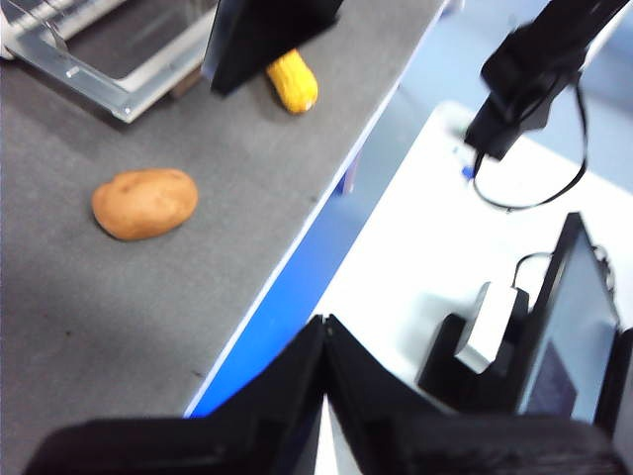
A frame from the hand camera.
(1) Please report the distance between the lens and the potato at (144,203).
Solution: ~42.0 cm
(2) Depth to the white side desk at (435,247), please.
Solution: ~50.8 cm
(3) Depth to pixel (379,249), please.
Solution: ~49.3 cm
